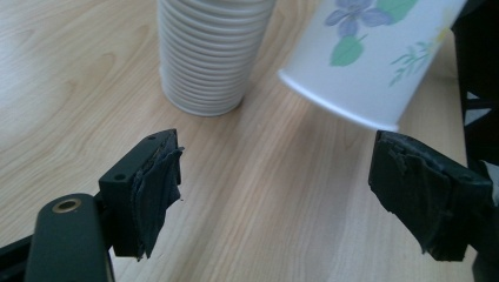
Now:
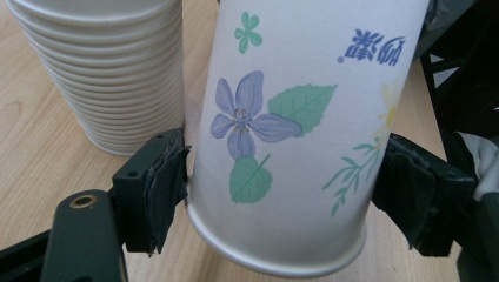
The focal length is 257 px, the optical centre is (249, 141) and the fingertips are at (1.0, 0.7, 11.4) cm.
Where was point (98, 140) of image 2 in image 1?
[174, 95]
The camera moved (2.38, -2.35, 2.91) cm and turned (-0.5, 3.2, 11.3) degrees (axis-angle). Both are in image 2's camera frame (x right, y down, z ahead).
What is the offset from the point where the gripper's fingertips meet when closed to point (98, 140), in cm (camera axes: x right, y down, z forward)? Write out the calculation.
Match in image 1: (174, 95)
Lens distortion: small
With the camera's turn undone = (174, 95) rotated by (0.5, -3.2, -11.3) degrees = (150, 109)
Parallax in x = 150 − 98 = 52 px
Pixels from centre = 150 − 249 = -99 px
Depth = (focal length × move right − pixels from centre × move ahead) ÷ parallax = (257 × 2.38 − (-99) × 2.91) ÷ 52 = (611.66 − (-288.09)) ÷ 52 = 899.75 ÷ 52 = 17.3 cm
Right of the camera = (x − centre x) × depth ÷ focal length = (98 − 249) × 17.3 ÷ 257 = -10.2 cm
Down from the camera = (y − centre y) × depth ÷ focal length = (140 − 141) × 17.3 ÷ 257 = -0.1 cm
From the fingertips = (right, down, depth) − fingertips = (-10.2, -0.1, 17.3) − (1.0, 0.7, 11.4) = (-11.2, -0.8, 5.9) cm
Between the fingers? no
